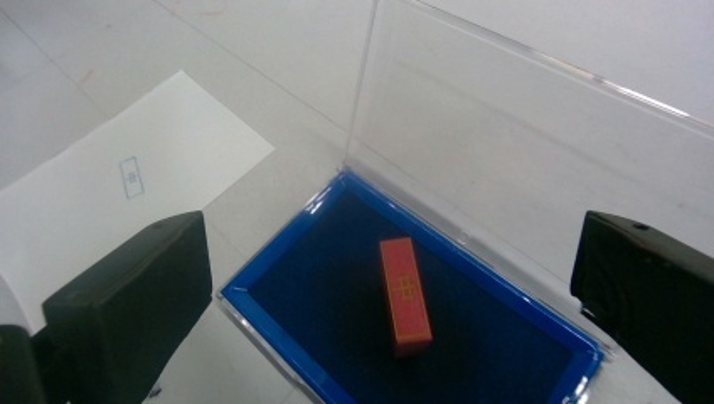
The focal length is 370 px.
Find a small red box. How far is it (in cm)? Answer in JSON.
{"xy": [410, 327], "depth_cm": 10.7}
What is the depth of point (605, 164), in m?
0.192
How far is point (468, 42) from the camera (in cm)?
24.5
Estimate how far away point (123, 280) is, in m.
0.061
